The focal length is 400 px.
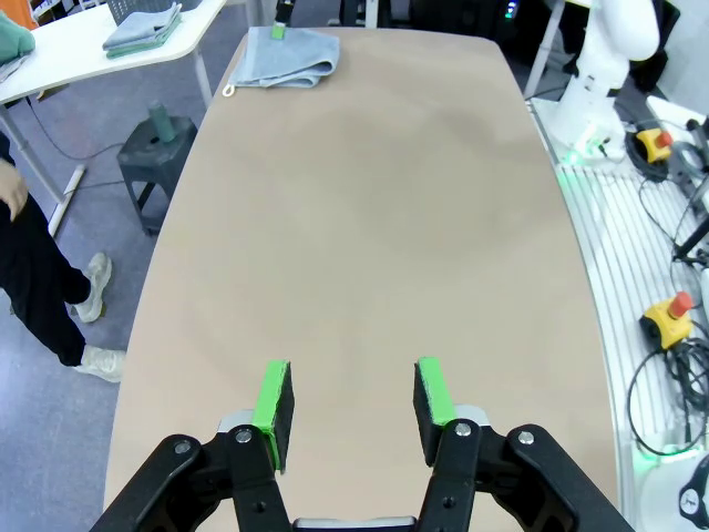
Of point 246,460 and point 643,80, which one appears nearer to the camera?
point 246,460

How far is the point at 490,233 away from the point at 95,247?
1.72m

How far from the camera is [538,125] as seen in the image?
859 mm

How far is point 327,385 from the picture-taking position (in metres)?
0.43

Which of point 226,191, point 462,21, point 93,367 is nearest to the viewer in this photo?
point 226,191

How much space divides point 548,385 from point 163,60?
3.381ft

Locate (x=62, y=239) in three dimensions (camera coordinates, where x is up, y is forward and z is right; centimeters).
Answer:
(16.5, 160.3, -141.5)

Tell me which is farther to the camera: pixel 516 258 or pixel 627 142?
pixel 627 142

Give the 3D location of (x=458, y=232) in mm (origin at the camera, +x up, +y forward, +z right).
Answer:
(56, 531, 142)

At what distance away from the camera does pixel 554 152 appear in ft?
2.64

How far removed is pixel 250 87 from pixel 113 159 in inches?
63.78

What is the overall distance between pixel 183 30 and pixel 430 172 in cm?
80.2

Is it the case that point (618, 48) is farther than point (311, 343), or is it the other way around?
point (618, 48)

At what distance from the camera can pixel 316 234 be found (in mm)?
526

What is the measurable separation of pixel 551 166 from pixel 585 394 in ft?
1.24

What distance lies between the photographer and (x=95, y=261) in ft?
4.68

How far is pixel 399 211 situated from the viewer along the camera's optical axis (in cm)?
54.6

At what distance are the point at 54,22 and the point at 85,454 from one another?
1.70 meters

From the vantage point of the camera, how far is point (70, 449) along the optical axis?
1136 mm

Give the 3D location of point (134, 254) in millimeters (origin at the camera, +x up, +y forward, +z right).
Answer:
(83, 1562, -940)

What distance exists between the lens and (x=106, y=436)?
3.861ft

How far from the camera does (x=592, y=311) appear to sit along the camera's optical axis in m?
0.47

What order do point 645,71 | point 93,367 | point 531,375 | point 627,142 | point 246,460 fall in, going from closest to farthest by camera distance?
point 246,460, point 531,375, point 627,142, point 93,367, point 645,71
